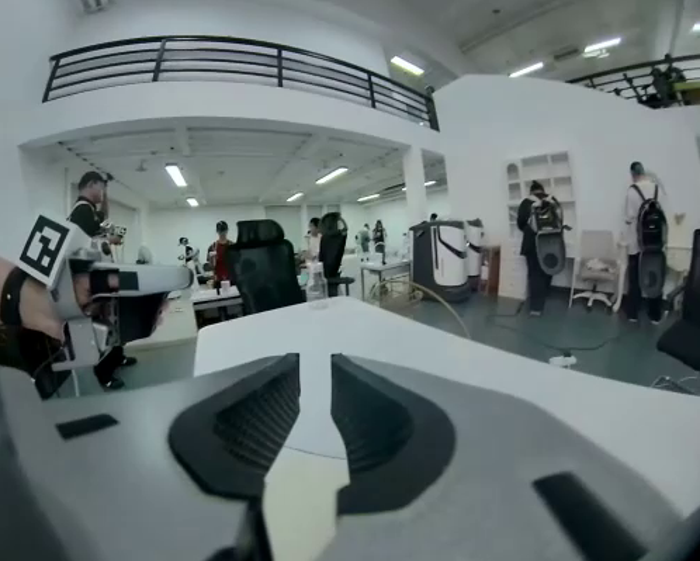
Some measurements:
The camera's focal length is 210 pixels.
[request] How far away from the viewer does the surface at (360,145) sit? Reply in plain English.
[reply] Roughly 11.2 feet.
[request] The surface at (166,227) — depth? Reply in plain English.
[reply] I'd say 14.8 feet.
[request] Need depth of the surface at (477,336) from the camera. Reply in plain English.
[reply] 6.3 feet, roughly.
[request] How much distance separates the camera from the surface at (243,148)? Reply in plain English.
[reply] It's about 9.0 feet away.
